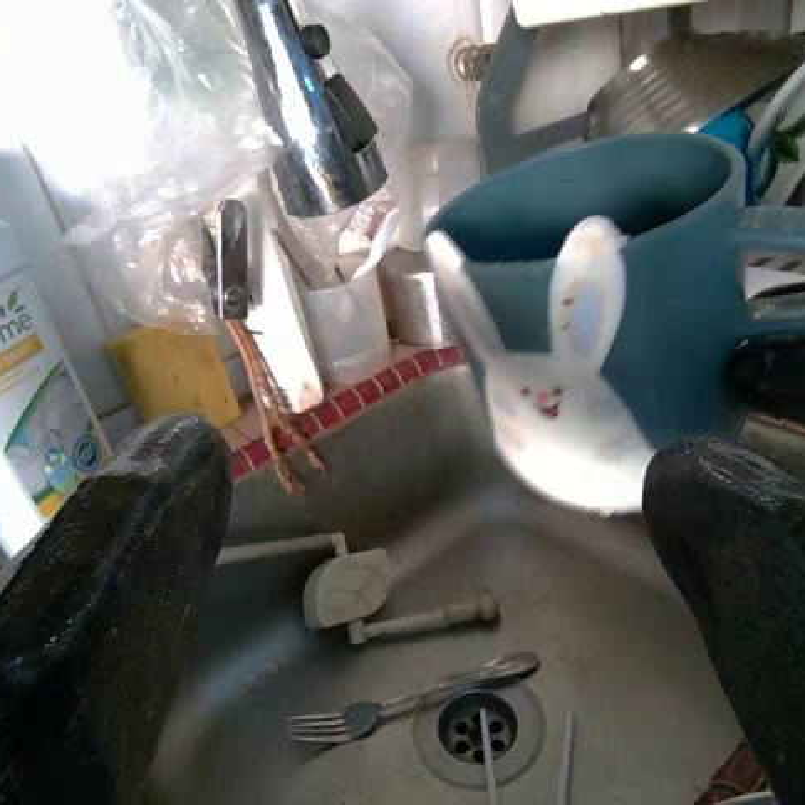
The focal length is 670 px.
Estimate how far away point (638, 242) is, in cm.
15.5
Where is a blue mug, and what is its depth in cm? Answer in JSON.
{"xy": [659, 351], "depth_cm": 17.3}
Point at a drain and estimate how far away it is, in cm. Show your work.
Location: (446, 733)
Endpoints: (418, 751), (542, 724)
Size in the image = sqrt((542 - 418)^2 + (751 - 724)^2) = 127 px
True size: about 8.2 cm
Distance = focal length * true size / size in the image = 670 * 8.2 / 127 = 43.3 cm
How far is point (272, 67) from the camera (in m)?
0.282
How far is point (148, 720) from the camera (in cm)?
7.3
